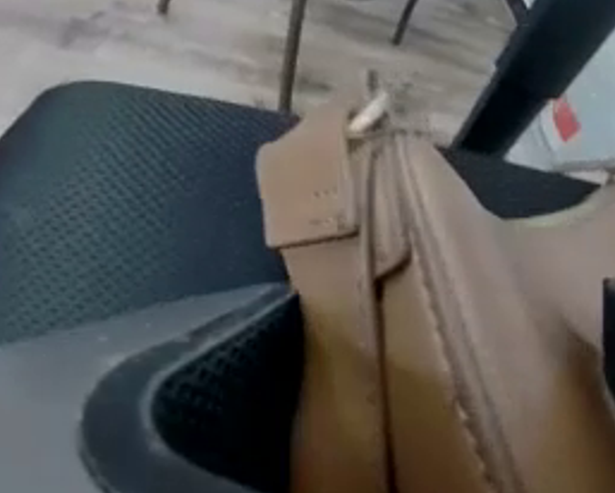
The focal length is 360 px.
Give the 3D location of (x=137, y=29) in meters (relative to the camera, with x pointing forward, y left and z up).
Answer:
(0.748, 0.417, 0.435)

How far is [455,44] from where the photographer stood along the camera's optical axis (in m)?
0.945

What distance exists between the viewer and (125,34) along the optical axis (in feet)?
2.419

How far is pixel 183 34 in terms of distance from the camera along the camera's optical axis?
2.517 ft

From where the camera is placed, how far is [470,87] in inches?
34.66

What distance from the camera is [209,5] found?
31.84 inches

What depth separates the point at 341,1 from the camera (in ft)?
2.995

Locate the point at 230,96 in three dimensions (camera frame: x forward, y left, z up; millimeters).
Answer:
(740, 172, 292)

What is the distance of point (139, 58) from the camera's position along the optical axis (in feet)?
2.385

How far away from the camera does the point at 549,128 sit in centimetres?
61.8

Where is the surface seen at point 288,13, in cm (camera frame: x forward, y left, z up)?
(84.9, 9.0, 58.8)

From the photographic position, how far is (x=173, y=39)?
75.8 cm
